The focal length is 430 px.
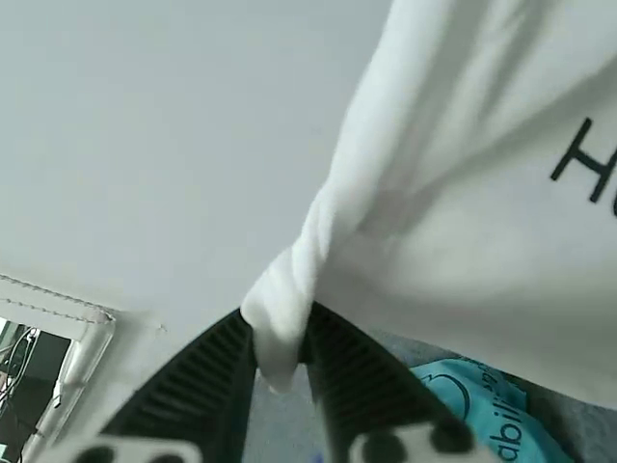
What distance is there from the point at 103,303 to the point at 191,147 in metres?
0.248

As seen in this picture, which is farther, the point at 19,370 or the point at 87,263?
the point at 19,370

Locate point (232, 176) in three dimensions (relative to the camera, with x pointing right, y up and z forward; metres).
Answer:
(-0.092, 0.070, 0.538)

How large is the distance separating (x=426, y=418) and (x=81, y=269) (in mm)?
549

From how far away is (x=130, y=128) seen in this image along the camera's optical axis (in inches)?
18.44

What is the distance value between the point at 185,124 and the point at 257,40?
0.119 metres

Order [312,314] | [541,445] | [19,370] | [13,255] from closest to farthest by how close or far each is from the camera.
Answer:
[312,314], [541,445], [13,255], [19,370]

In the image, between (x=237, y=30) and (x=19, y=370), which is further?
(x=19, y=370)

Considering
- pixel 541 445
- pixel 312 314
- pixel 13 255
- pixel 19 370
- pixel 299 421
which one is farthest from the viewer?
pixel 19 370

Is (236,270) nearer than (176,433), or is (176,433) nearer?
(176,433)

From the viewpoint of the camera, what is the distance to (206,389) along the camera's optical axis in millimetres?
92

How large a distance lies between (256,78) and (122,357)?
1.440ft

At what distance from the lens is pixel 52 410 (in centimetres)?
63.7

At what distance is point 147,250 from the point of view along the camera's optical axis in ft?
1.815

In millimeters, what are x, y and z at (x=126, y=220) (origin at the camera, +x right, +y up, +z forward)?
(-216, 14, 524)

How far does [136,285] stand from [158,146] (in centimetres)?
20.0

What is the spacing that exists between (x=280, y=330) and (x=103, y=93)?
0.415 metres

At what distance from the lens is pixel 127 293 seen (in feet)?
1.905

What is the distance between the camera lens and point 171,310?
61.3 cm

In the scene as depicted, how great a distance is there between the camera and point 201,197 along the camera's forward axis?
0.537 m

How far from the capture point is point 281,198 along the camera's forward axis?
1.877 ft

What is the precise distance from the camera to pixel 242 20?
1.448ft

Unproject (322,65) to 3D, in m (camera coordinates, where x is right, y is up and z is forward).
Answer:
(0.017, 0.185, 0.483)
